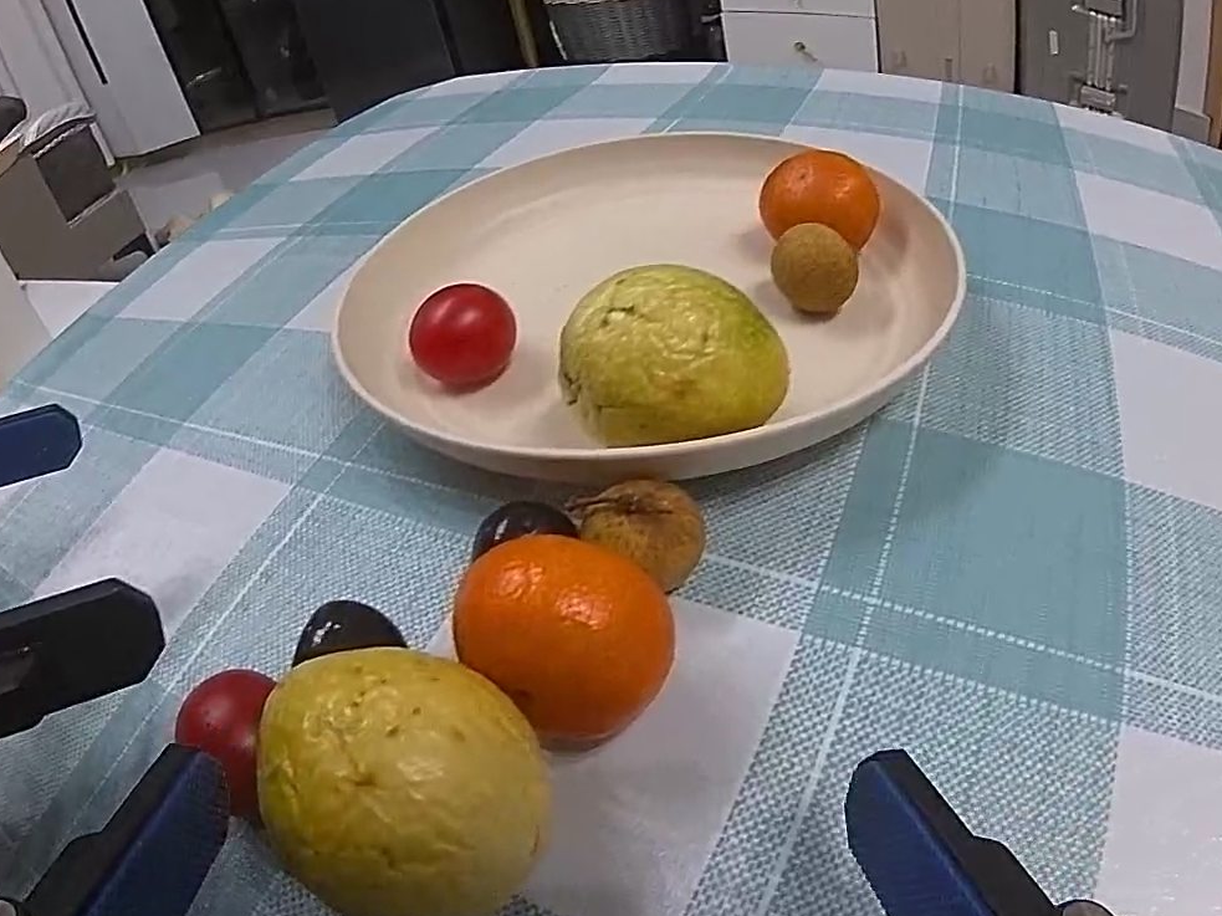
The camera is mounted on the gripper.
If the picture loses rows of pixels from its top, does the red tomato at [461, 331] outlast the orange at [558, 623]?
no

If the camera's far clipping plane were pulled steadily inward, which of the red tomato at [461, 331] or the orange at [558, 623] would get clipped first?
the red tomato

